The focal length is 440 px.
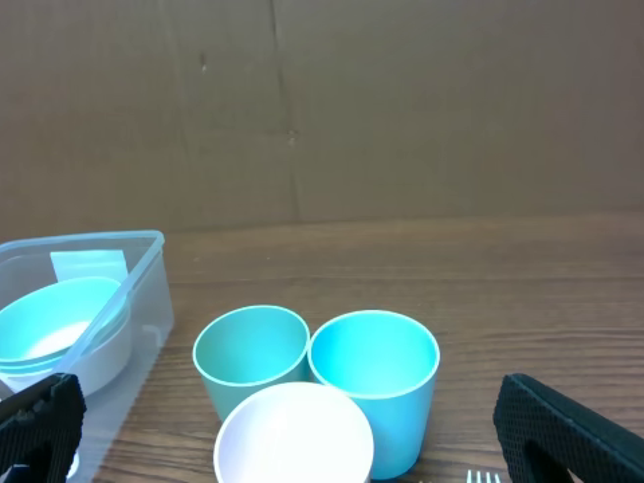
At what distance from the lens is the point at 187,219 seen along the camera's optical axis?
25.52 inches

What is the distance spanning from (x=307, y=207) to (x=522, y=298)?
302 millimetres

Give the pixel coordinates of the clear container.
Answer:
(148, 281)

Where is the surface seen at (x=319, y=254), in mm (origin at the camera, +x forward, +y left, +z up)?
(554, 4, -16)

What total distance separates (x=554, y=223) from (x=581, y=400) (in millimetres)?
305

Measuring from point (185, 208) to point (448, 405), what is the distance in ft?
1.525

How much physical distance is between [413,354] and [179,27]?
1.571ft

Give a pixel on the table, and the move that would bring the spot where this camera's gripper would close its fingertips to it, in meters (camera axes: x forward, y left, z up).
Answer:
[568,295], offset (0.341, -0.242, -0.017)

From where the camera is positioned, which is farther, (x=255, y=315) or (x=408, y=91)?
(x=408, y=91)

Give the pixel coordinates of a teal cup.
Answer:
(248, 352)

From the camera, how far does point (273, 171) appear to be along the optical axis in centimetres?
60.3

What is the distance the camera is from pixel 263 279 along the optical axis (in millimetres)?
511

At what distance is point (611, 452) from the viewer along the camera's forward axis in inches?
2.62

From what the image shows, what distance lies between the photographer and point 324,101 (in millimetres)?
555

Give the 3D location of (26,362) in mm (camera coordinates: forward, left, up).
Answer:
(307, 223, -92)

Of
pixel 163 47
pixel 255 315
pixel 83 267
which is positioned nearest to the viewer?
pixel 255 315

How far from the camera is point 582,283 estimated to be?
0.451 meters

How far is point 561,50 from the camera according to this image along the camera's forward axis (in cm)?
51.1

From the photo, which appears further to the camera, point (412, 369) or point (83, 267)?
point (83, 267)

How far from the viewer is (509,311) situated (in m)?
0.421
